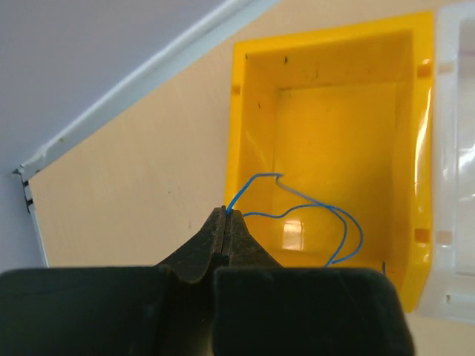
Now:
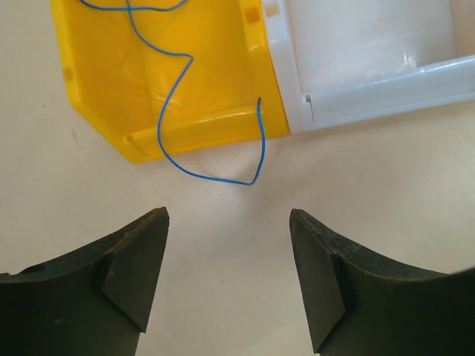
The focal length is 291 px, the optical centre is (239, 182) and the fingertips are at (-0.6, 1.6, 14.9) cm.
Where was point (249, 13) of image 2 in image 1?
[418, 232]
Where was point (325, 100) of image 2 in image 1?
[467, 304]
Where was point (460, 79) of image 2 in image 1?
out of view
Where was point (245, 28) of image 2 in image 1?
[411, 243]
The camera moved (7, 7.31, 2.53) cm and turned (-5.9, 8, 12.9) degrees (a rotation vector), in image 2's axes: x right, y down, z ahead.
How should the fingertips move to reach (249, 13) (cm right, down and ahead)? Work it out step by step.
In image 1: (418, 232)
Lens distortion: small
Without the rotation = (418, 232) rotated by (5.9, -8, -12.9) degrees = (368, 166)
Parallax in y = 166 − 13 = 153 px
Pixels from centre = 166 − 182 = -16 px
Depth = (focal length × move down − pixels from centre × move ahead) ÷ parallax = (291 × 7.31 − (-16) × 2.53) ÷ 153 = (2127.21 − (-40.48)) ÷ 153 = 2167.69 ÷ 153 = 14.2 cm
Right of the camera = (x − centre x) × depth ÷ focal length = (249 − 239) × 14.2 ÷ 291 = 0.5 cm
Down from the camera = (y − centre y) × depth ÷ focal length = (13 − 182) × 14.2 ÷ 291 = -8.2 cm
From the fingertips = (right, down, depth) − fingertips = (0.5, -8.2, 14.2) − (-0.6, 1.6, 14.9) = (1.1, -9.8, -0.7) cm
Between the fingers? no
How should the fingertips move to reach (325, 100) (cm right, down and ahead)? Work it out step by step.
In image 1: (467, 304)
Lens distortion: small
Without the rotation = (467, 304) rotated by (5.9, -8, -12.9) degrees = (418, 218)
Parallax in y = 218 − 100 = 118 px
Pixels from centre = 218 − 182 = 36 px
Depth = (focal length × move down − pixels from centre × move ahead) ÷ parallax = (291 × 7.31 − 36 × 2.53) ÷ 118 = (2127.21 − 91.08) ÷ 118 = 2036.13 ÷ 118 = 17.3 cm
Right of the camera = (x − centre x) × depth ÷ focal length = (325 − 239) × 17.3 ÷ 291 = 5.1 cm
Down from the camera = (y − centre y) × depth ÷ focal length = (100 − 182) × 17.3 ÷ 291 = -4.9 cm
From the fingertips = (right, down, depth) − fingertips = (5.1, -4.9, 17.3) − (-0.6, 1.6, 14.9) = (5.7, -6.5, 2.4) cm
Between the fingers? no
